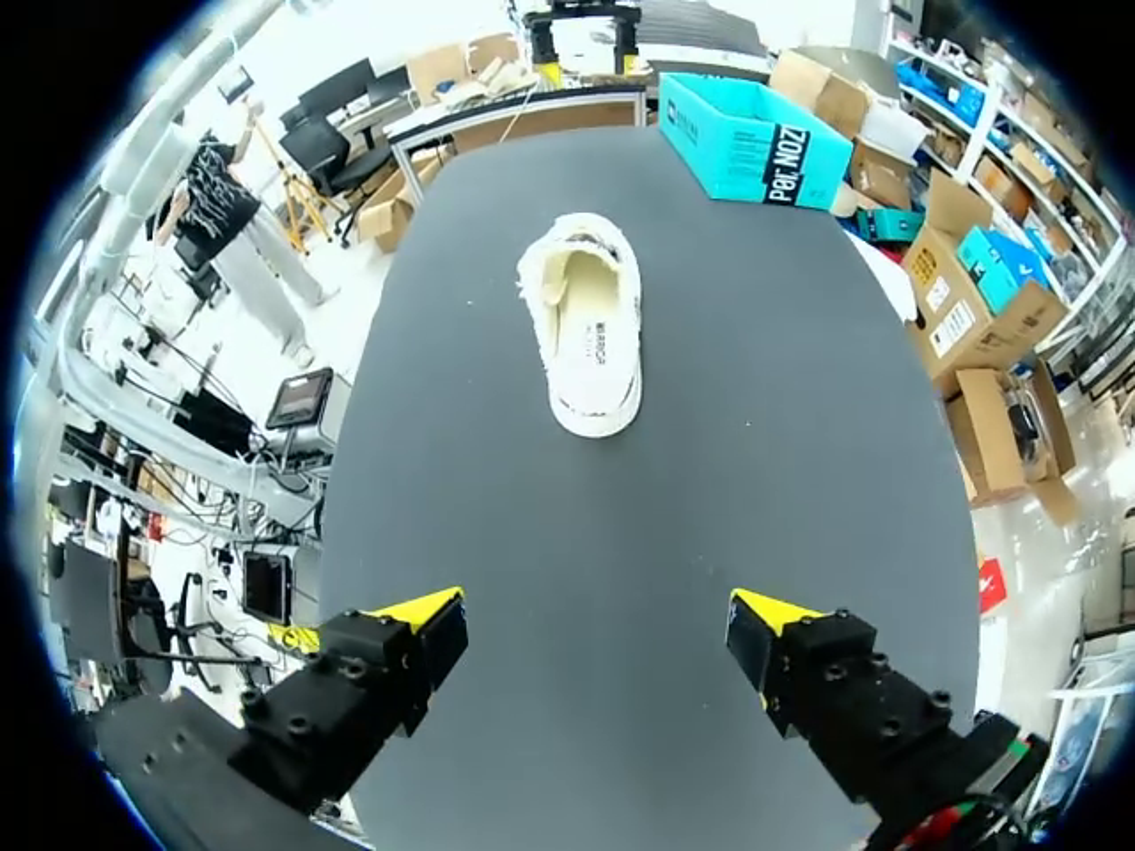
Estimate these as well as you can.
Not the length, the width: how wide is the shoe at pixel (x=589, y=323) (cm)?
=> 8.5
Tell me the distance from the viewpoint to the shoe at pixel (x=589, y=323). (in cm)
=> 33.6
